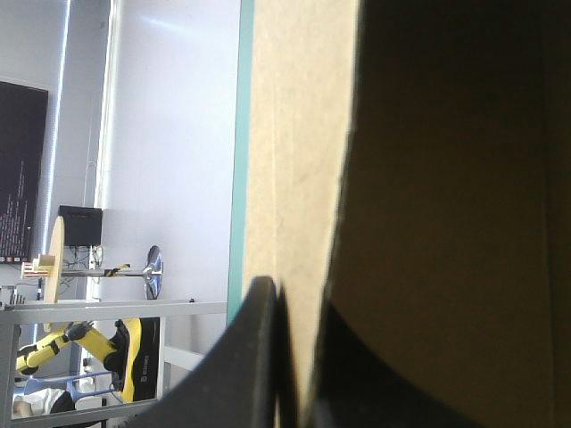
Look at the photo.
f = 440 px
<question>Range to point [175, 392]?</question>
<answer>I'd say 0.07 m.</answer>
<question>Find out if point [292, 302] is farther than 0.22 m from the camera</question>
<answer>No.</answer>
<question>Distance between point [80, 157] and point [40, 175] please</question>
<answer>Estimated: 0.32 m.</answer>
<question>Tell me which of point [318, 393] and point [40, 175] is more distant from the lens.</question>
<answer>Probably point [40, 175].</answer>
